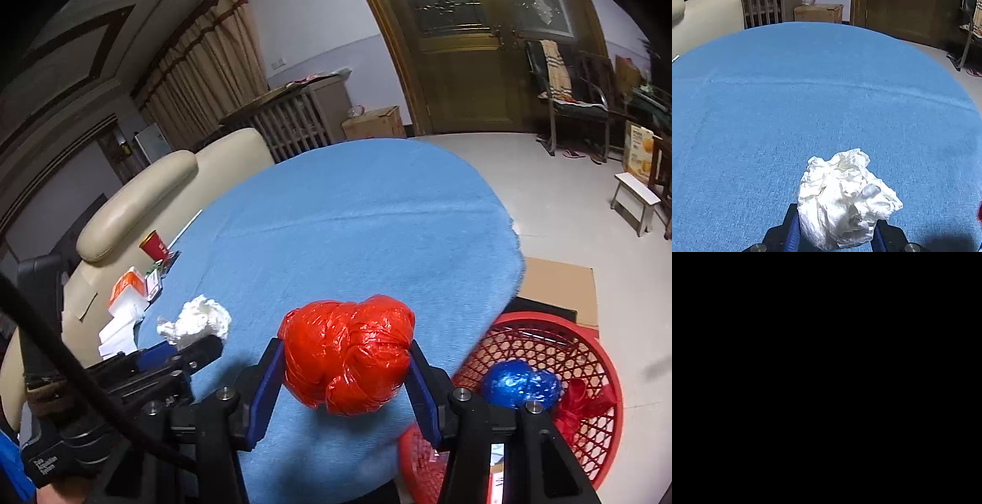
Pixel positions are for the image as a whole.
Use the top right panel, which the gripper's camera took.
Measured from the camera, the farther of point (937, 152) and the bench at (798, 91) is the bench at (798, 91).
In this image, the depth of the crumpled white plastic wad at (844, 200) is roughly 3.8 inches.
Comparing point (930, 141) and point (929, 79), the smaller distance from the camera belongs to point (930, 141).
The camera sees point (921, 235) at a depth of 6.7 inches.
The bench at (798, 91) and point (847, 183) sit about 10.6 inches from each other.
The direct distance between point (885, 45) and the crumpled white plastic wad at (844, 200) works out to 20.3 inches.
The distance from the camera to point (847, 183) comes out to 4.0 inches.
